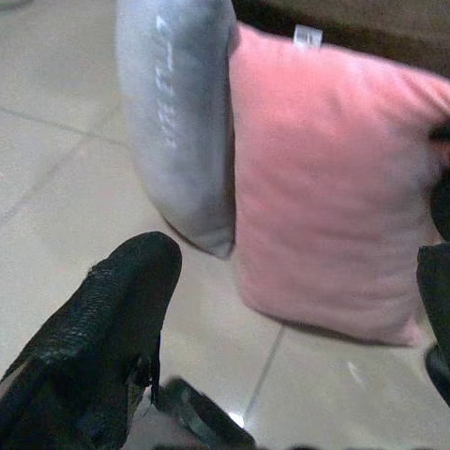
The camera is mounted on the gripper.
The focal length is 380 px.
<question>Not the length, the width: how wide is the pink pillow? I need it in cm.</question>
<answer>The span of the pink pillow from edge to edge is 22.4 cm.</answer>
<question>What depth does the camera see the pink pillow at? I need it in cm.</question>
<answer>Measured from the camera, the pink pillow is 36.5 cm away.</answer>
